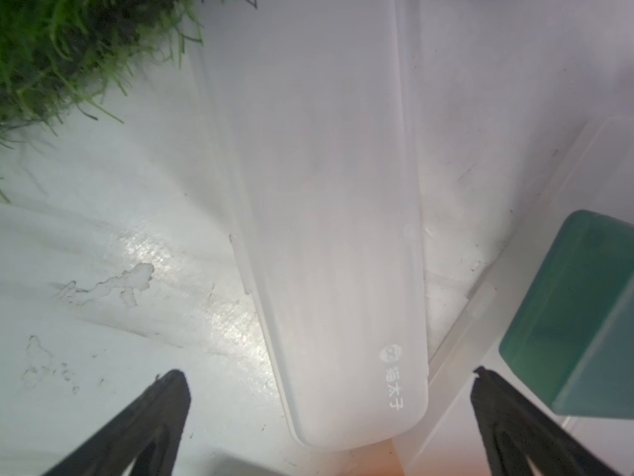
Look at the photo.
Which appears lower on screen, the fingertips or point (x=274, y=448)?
Point (x=274, y=448).

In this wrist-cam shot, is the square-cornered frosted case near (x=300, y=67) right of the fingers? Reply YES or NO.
NO.

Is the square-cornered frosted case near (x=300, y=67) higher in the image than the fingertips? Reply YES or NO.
YES.

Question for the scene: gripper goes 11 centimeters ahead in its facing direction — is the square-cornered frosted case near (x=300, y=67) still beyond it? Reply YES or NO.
NO.

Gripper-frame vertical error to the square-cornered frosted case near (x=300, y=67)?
8.8 centimeters up.

